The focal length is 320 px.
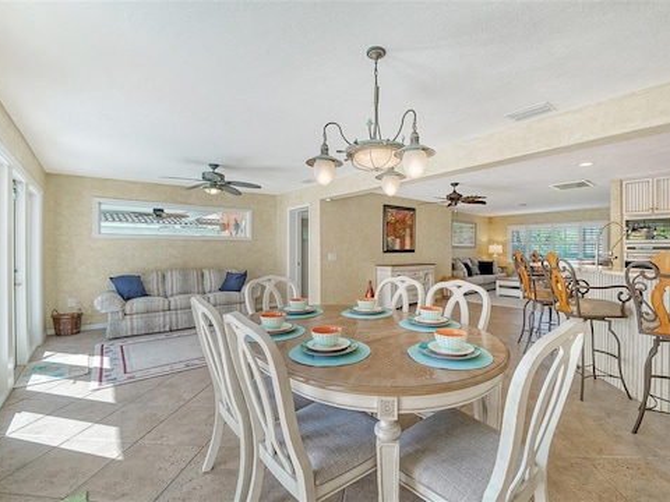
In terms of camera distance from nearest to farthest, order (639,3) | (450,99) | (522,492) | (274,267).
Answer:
(522,492), (639,3), (450,99), (274,267)

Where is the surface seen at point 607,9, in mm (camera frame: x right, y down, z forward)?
(1263, -1116, 1356)

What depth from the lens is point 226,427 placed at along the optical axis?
234cm

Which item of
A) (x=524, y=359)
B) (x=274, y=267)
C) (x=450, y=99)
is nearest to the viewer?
(x=524, y=359)

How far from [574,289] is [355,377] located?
2.21 metres

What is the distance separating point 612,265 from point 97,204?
25.5 ft

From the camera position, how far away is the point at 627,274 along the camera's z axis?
1969mm

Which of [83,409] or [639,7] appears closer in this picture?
[639,7]

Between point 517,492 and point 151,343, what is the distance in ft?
14.7

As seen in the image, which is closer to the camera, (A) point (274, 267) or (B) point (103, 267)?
(B) point (103, 267)

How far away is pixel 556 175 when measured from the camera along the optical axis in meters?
4.51

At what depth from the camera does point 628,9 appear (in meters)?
1.34

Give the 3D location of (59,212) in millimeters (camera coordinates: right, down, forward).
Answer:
(-3953, -560, 5220)

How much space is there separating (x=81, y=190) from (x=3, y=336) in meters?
2.93

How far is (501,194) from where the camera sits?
632cm

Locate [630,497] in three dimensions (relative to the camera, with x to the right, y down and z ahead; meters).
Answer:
(1.45, 1.21, 1.43)

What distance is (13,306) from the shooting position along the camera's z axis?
11.3 feet

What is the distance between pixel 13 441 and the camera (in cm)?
231

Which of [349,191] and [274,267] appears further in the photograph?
[274,267]

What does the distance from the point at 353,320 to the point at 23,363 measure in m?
3.79

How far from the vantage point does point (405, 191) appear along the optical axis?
6.03 metres

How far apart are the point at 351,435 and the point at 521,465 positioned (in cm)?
63

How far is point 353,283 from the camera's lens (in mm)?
5943
